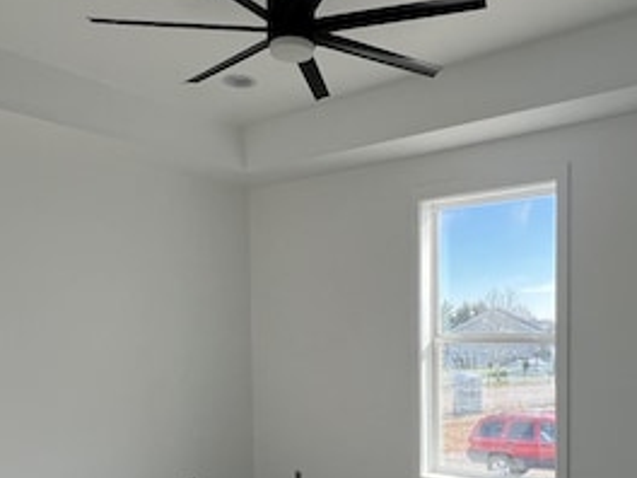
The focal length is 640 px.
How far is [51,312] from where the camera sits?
12.0 ft

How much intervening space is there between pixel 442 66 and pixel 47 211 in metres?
2.26

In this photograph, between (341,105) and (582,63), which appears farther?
(341,105)

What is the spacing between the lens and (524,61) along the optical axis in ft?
10.3

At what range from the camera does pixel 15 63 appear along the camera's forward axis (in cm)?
330

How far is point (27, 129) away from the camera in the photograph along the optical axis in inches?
137

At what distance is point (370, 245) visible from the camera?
13.3ft

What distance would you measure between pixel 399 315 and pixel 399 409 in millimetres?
583

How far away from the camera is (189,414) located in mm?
4226

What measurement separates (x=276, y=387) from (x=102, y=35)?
2464 mm

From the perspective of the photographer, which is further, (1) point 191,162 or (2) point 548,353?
(1) point 191,162

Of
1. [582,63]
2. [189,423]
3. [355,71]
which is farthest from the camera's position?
[189,423]

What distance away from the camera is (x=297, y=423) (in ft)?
14.1

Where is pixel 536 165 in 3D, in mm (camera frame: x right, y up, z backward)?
(1155, 354, -3374)

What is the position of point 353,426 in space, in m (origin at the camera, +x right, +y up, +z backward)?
(0.24, -1.24, -4.01)

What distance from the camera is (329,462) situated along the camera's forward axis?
410cm

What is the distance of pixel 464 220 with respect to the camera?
12.5 ft

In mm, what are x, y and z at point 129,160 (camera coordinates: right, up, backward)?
(-1122, 422, -4114)

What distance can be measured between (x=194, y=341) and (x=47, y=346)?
39.0 inches

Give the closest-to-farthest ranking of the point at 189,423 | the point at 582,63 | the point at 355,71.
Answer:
1. the point at 582,63
2. the point at 355,71
3. the point at 189,423

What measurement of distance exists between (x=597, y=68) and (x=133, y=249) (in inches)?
109

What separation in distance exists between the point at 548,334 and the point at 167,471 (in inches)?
100

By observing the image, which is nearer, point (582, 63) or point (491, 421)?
point (582, 63)
